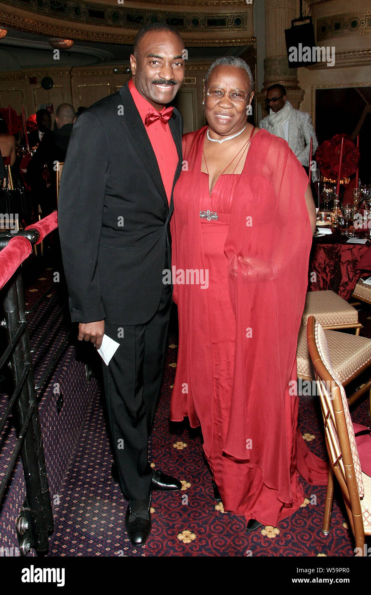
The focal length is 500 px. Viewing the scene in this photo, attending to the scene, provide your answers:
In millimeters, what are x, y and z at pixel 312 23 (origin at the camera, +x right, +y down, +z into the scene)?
(1911, -4142, 7609)

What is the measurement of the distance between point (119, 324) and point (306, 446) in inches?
43.5

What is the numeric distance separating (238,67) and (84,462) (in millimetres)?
1862

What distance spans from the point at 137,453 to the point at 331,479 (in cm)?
76

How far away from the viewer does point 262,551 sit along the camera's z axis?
1.90m

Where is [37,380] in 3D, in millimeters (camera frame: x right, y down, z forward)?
(-674, 380, 2297)

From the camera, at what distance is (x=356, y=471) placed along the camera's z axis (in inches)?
60.1

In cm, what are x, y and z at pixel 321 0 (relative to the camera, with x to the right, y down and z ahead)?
(209, -456, 773)

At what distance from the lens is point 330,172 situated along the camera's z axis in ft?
12.8

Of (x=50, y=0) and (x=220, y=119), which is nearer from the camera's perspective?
(x=220, y=119)

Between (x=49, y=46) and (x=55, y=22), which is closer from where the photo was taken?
(x=55, y=22)

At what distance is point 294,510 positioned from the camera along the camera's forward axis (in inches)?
82.0

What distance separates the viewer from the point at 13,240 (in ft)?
5.18

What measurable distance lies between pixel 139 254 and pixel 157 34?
72 cm

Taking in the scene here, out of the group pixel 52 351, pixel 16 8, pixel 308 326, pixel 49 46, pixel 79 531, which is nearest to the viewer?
pixel 308 326

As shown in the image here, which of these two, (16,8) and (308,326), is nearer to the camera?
(308,326)

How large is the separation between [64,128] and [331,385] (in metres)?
4.43

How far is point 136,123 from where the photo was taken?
5.41ft

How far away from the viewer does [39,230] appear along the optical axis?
6.15 ft

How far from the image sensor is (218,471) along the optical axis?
2123mm

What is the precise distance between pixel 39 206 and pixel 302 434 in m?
4.27

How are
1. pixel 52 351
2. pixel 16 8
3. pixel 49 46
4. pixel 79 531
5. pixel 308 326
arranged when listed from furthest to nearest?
1. pixel 49 46
2. pixel 16 8
3. pixel 52 351
4. pixel 79 531
5. pixel 308 326

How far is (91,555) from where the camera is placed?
6.22 feet
